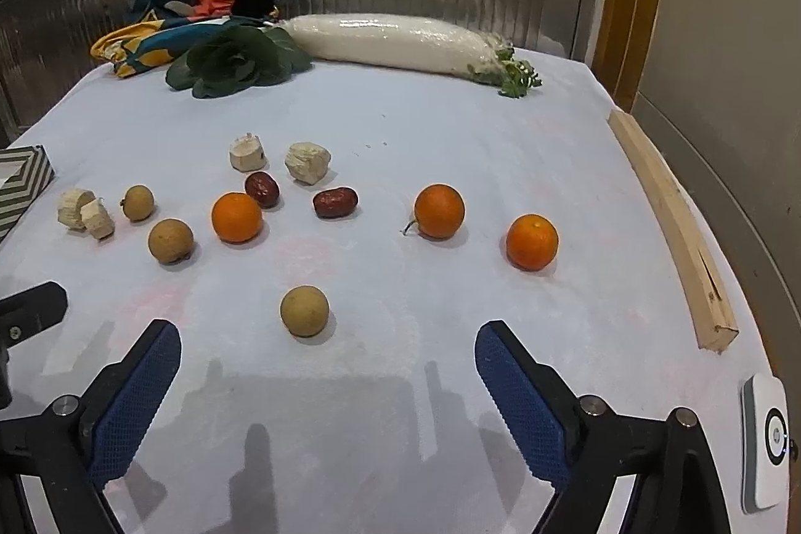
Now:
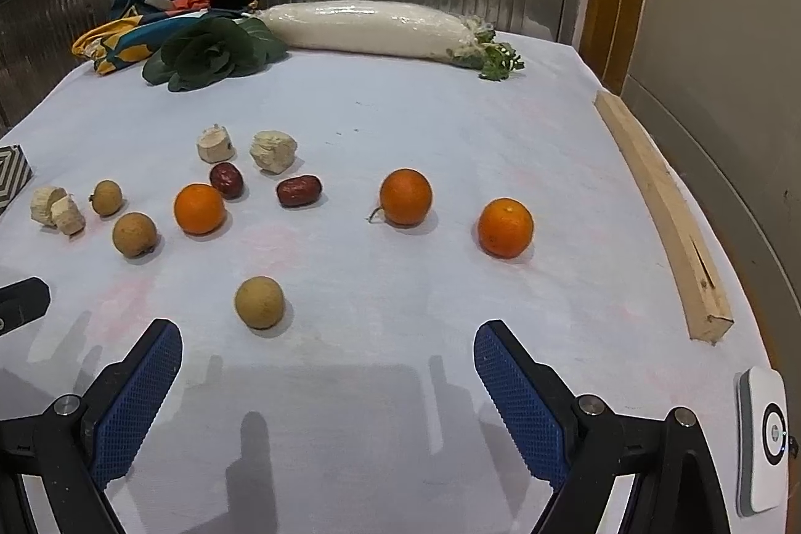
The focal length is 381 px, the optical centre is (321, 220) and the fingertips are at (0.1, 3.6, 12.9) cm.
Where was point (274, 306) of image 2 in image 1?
[320, 314]
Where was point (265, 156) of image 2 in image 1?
[301, 167]
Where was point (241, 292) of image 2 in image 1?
[288, 301]
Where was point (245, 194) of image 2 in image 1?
[280, 204]
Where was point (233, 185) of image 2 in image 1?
[269, 195]
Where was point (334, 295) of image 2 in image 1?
[373, 304]
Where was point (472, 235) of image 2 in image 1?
[500, 248]
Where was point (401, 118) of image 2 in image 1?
[427, 133]
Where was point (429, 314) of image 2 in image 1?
[463, 323]
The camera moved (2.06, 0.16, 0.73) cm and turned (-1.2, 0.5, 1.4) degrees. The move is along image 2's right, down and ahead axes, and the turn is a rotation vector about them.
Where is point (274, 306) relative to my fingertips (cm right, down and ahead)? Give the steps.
Match in image 1: (320, 314)
Lens distortion: small
Without the rotation = (320, 314) rotated by (1.2, -0.5, -1.4) degrees = (319, 306)
Shift in x = 319 - 274 = 45 px
Pixels from centre = 319 - 321 = -2 px
Depth = (focal length · move right - pixels from centre · move ahead) / shift = (381 · 2.06 - (-2) · 0.73) / 45 = (784.86 - (-1.46)) / 45 = 786.32 / 45 = 17.5 cm
Right of the camera ≈ -2.2 cm
Down from the camera ≈ 4.1 cm
From the fingertips = (right, down, depth) - fingertips = (-2.2, 4.1, 17.5) - (0.1, 3.6, 12.9) = (-2.3, 0.5, 4.6) cm
Would the fingertips close on that exact spot? no
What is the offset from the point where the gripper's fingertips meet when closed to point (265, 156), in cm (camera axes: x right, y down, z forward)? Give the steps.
Match in image 1: (301, 167)
Lens distortion: small
Without the rotation = (301, 167) rotated by (1.2, -0.5, -1.4) degrees = (296, 159)
Shift in x = 296 - 265 = 31 px
Pixels from centre = 296 - 321 = -25 px
Depth = (focal length · move right - pixels from centre · move ahead) / shift = (381 · 2.06 - (-25) · 0.73) / 31 = (784.86 - (-18.25)) / 31 = 803.11 / 31 = 25.9 cm
Right of the camera = (x - centre x) · depth / focal length = (265 - 321) · 25.9 / 381 = -3.8 cm
Down from the camera = (y - centre y) · depth / focal length = (156 - 220) · 25.9 / 381 = -4.4 cm
From the fingertips = (right, down, depth) - fingertips = (-3.8, -4.4, 25.9) - (0.1, 3.6, 12.9) = (-3.9, -8.0, 13.0) cm
Would the fingertips close on that exact spot? no
